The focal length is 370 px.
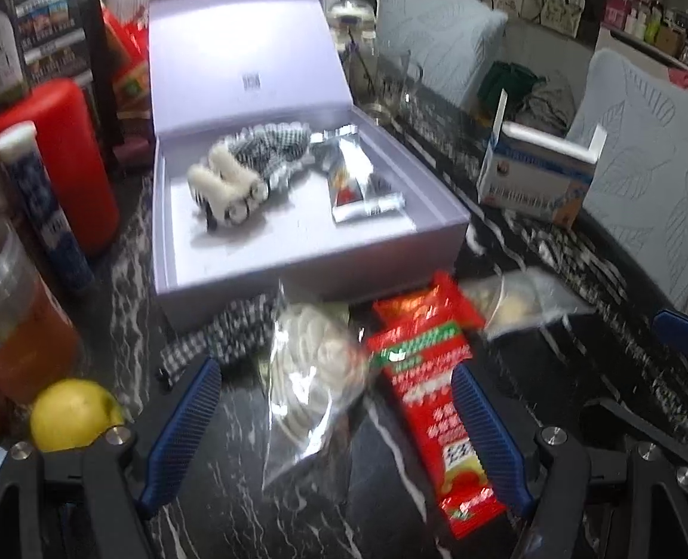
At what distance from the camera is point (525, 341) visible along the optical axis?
255mm

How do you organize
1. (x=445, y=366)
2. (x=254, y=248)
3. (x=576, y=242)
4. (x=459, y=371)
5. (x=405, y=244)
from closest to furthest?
(x=459, y=371), (x=445, y=366), (x=405, y=244), (x=254, y=248), (x=576, y=242)

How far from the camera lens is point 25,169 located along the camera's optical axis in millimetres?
165

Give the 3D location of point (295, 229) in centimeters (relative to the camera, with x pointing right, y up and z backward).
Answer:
(-4.3, 4.4, -31.7)

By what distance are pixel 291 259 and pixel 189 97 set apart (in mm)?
250

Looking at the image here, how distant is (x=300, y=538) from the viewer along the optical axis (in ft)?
0.521

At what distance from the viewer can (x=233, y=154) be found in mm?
290

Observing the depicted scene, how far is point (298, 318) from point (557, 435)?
0.148 meters

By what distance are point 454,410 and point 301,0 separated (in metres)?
0.486

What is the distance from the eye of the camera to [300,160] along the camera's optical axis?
0.360 m

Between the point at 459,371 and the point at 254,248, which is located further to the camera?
the point at 254,248

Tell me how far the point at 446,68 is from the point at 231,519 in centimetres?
77.5

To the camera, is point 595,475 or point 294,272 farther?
point 294,272

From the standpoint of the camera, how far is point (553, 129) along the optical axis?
167.0cm

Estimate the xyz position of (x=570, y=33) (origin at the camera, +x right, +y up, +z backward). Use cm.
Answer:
(158.7, 165.8, -172.8)

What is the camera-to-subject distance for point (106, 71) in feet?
0.941

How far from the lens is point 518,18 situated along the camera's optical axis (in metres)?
1.672

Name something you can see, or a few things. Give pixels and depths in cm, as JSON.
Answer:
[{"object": "open lilac box", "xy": [334, 265], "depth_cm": 23.0}, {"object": "bagged white flower", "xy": [316, 366], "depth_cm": 18.2}]
